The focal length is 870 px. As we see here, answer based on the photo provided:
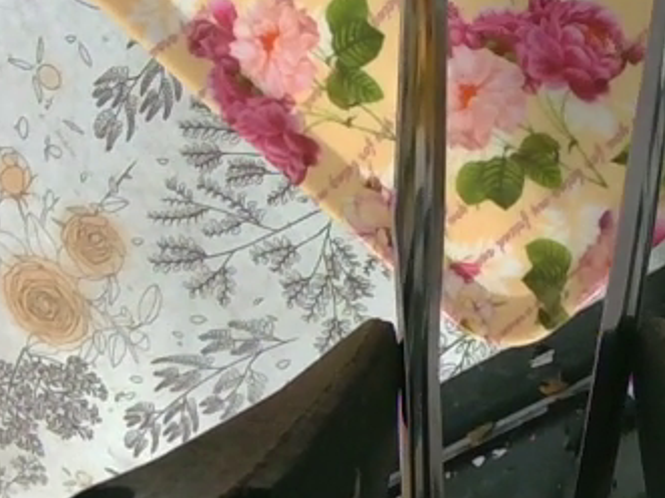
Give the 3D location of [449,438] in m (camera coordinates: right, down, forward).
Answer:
(0.046, 0.074, 0.340)

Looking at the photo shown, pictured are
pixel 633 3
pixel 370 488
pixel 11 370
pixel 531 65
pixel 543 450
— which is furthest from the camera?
pixel 11 370

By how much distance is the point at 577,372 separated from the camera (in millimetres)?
310

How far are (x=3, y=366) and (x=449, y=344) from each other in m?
0.205

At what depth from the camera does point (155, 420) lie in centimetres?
38.6

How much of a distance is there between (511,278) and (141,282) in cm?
14.7

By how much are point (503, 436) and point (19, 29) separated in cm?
22.3

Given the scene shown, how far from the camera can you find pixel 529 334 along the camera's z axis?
27.2 cm

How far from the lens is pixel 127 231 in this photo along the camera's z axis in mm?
345

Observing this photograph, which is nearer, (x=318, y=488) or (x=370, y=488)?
(x=318, y=488)

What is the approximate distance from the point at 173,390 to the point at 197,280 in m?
0.057

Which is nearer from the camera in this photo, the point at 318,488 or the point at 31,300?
the point at 318,488

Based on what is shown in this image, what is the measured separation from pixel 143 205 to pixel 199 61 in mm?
71

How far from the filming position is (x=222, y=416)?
36.9cm

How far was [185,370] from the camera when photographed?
36.5cm

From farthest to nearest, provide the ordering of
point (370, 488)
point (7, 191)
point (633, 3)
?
point (7, 191) > point (633, 3) > point (370, 488)

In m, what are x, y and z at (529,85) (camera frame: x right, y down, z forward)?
(0.058, -0.048, 0.250)

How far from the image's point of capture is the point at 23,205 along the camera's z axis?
360 mm

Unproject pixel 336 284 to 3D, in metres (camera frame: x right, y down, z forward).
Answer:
(0.003, 0.012, 0.316)

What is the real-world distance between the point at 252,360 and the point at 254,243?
51 millimetres

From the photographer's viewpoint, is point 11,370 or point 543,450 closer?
point 543,450

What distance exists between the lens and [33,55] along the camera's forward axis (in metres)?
0.327

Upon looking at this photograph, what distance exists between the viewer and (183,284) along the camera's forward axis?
345mm
